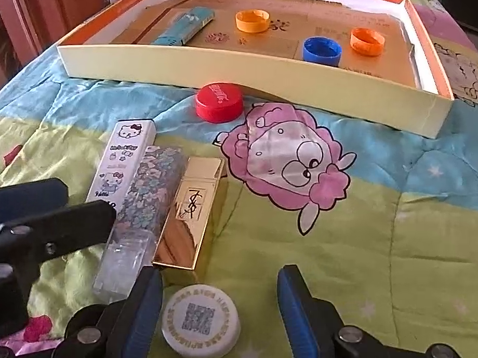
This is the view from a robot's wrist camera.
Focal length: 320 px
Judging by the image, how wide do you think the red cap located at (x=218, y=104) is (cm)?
2.9
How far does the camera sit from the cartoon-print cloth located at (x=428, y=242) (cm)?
13.5
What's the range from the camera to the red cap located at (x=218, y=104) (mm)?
189
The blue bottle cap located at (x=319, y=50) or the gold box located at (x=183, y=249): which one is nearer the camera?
gold box
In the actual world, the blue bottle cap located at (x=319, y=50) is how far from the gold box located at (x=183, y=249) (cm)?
19.7
